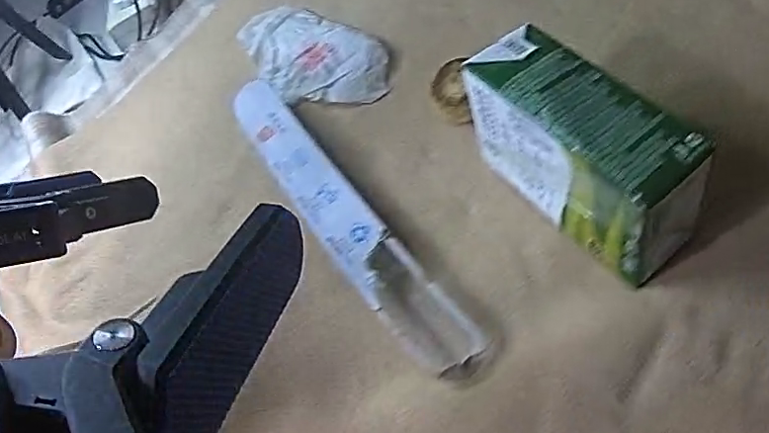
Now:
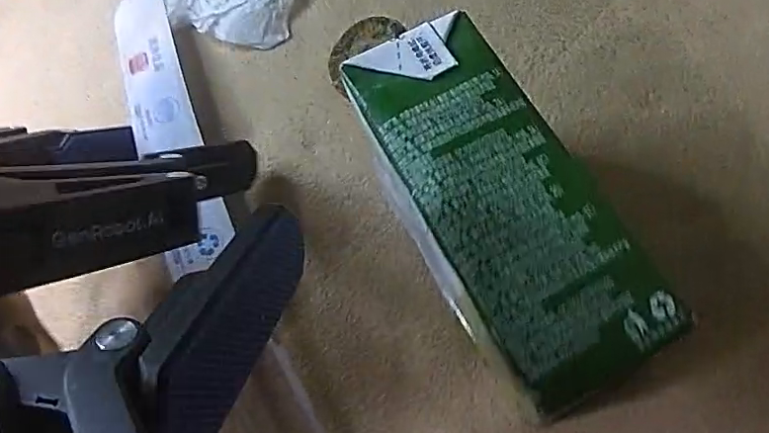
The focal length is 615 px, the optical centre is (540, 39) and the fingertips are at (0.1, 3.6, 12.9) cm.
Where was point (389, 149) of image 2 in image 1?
[509, 98]
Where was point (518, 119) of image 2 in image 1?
[583, 67]
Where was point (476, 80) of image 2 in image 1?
[552, 53]
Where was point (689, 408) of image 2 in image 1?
[742, 243]
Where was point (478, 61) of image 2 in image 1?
[550, 44]
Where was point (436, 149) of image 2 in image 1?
[541, 91]
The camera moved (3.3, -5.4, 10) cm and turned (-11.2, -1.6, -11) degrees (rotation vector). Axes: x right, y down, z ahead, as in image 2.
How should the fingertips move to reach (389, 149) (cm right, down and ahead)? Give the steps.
Same point in image 1: (509, 98)
Lens distortion: small
With the camera's turn undone = (509, 98) rotated by (11.2, 1.6, 11) degrees = (527, -27)
Disparity in y = -27 - 149 = -176 px
Pixels from centre = -27 - 39 = -66 px
Depth = (focal length · move down - pixels from centre · move ahead) / disparity = (615 · (-5.4) - (-66) · 10) / (-176) = (-3321 - (-660)) / (-176) = -2661 / (-176) = 15.1 cm
Right of the camera = (x - centre x) · depth / focal length = (389 - 540) · 15.1 / 615 = -3.7 cm
Down from the camera = (y - centre y) · depth / focal length = (149 - 39) · 15.1 / 615 = 2.7 cm
Offset = (right, down, depth) - fingertips = (-3.7, 2.7, 15.1) - (0.1, 3.6, 12.9) = (-3.8, -0.9, 2.2) cm
Between the fingers? no
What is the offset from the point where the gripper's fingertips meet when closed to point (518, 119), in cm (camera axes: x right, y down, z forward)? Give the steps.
Same point in image 1: (583, 67)
Lens distortion: small
With the camera's turn undone = (583, 67) rotated by (11.2, 1.6, 11) degrees = (606, -44)
Disparity in y = -44 - 119 = -163 px
Pixels from centre = -44 - 39 = -83 px
Depth = (focal length · move down - pixels from centre · move ahead) / disparity = (615 · (-5.4) - (-83) · 10) / (-163) = (-3321 - (-830)) / (-163) = -2491 / (-163) = 15.3 cm
Right of the camera = (x - centre x) · depth / focal length = (518 - 540) · 15.3 / 615 = -0.5 cm
Down from the camera = (y - centre y) · depth / focal length = (119 - 39) · 15.3 / 615 = 2.0 cm
Offset = (right, down, depth) - fingertips = (-0.5, 2.0, 15.3) - (0.1, 3.6, 12.9) = (-0.6, -1.6, 2.4) cm
Between the fingers? no
